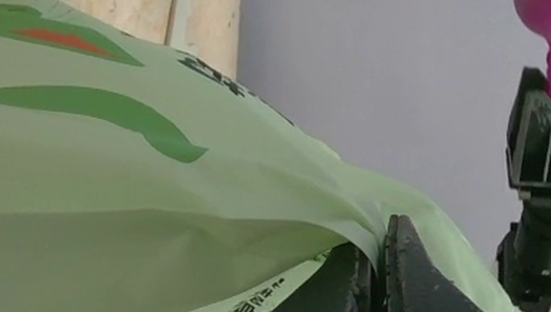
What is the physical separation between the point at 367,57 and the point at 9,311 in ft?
2.728

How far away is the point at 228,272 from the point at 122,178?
3.2 cm

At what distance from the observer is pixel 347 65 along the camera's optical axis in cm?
94.5

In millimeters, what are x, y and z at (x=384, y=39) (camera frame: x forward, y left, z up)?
(916, -165, 175)

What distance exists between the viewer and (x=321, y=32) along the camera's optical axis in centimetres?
93.3

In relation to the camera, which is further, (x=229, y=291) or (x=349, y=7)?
(x=349, y=7)

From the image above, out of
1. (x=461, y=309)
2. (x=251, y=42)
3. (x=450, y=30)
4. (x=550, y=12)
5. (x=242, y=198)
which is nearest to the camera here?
(x=461, y=309)

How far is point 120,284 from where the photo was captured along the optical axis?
0.142m

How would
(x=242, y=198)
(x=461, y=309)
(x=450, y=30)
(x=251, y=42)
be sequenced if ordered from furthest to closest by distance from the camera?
(x=251, y=42) → (x=450, y=30) → (x=242, y=198) → (x=461, y=309)

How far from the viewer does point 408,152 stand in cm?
97.8

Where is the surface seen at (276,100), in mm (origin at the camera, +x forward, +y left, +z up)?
(992, -6, 87)

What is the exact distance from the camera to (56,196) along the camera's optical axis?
0.146 meters

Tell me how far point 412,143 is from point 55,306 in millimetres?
870

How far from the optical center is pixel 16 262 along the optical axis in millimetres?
146

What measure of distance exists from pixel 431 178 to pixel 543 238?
468mm

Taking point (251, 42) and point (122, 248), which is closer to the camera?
point (122, 248)

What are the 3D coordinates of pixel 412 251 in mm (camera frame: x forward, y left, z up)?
(112, -26, -18)

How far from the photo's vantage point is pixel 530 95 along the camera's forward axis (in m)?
0.438

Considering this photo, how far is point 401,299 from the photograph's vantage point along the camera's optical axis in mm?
90

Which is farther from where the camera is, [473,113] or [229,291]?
[473,113]

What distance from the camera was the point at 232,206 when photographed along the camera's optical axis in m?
0.136

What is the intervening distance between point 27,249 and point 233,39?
75.9cm
